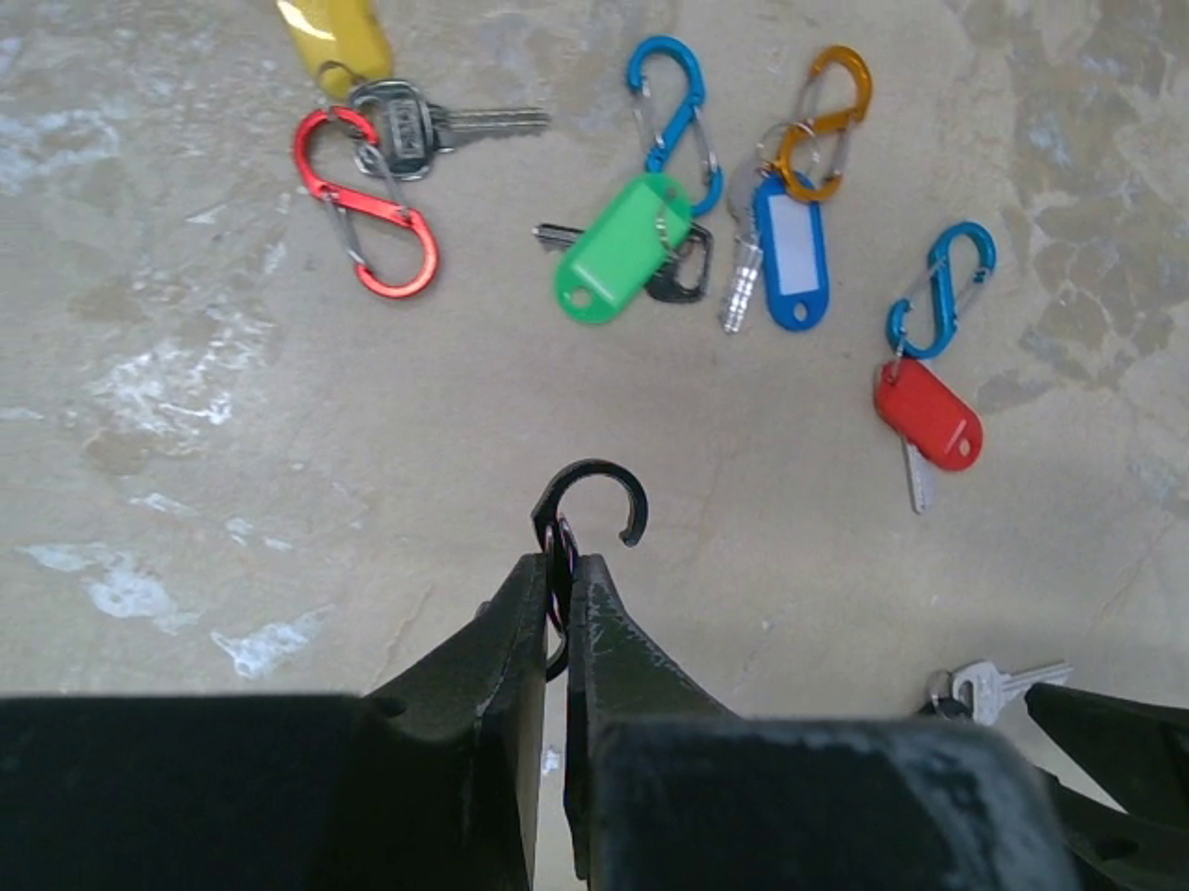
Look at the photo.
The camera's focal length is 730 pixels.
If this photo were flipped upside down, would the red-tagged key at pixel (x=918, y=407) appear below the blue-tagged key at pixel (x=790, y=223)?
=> no
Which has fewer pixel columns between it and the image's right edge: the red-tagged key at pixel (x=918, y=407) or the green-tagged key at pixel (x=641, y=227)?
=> the red-tagged key
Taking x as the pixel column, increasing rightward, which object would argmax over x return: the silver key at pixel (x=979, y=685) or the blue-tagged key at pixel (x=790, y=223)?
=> the silver key
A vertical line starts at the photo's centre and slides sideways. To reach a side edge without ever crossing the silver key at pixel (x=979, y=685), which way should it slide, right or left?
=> left
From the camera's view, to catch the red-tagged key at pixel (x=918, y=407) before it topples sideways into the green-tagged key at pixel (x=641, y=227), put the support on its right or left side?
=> left
